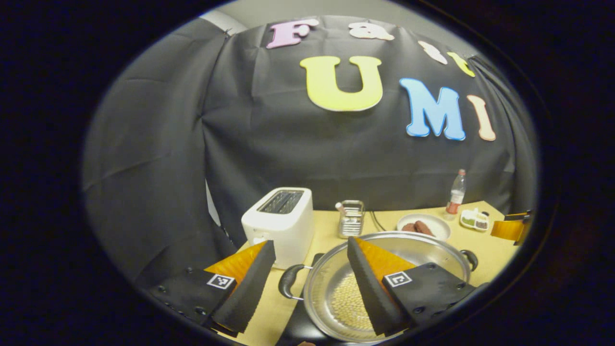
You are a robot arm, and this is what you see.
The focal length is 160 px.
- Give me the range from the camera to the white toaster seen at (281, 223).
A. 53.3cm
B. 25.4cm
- B
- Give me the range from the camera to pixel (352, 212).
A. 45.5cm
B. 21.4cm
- A
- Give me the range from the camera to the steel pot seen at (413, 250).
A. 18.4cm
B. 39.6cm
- A
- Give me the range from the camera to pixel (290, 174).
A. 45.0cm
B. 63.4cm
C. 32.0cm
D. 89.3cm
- B
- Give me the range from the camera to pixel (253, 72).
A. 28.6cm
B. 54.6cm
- B
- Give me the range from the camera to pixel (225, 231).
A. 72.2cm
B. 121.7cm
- A
